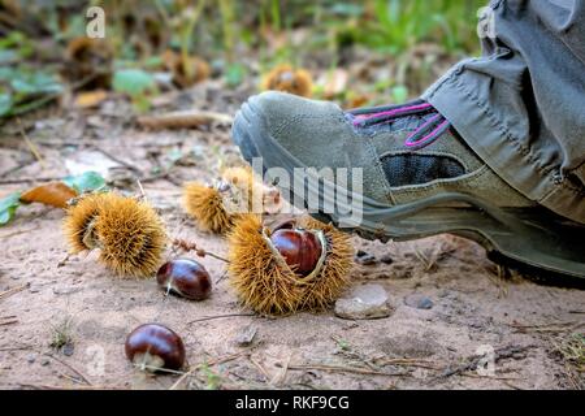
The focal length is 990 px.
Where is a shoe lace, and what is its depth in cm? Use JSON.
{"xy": [404, 111], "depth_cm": 60.1}
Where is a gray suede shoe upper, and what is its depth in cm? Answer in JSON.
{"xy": [381, 151], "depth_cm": 58.7}
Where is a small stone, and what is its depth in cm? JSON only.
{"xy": [364, 303], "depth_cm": 55.7}
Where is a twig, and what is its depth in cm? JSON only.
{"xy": [343, 369], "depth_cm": 50.4}
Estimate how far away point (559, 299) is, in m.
0.59
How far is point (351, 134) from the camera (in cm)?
58.9
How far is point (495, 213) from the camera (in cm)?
59.8
